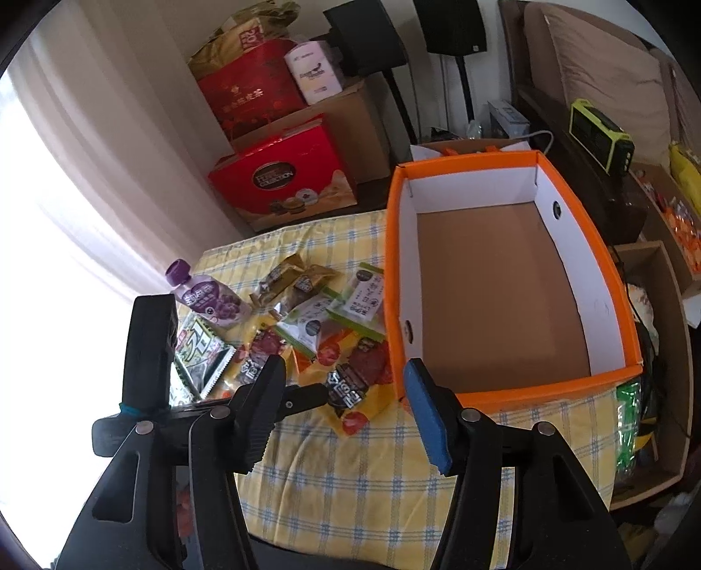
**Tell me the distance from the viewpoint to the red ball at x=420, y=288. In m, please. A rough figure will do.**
Not in view.

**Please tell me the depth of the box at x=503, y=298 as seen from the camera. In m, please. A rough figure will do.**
0.23

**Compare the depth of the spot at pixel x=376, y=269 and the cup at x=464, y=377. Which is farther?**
Cup not found.

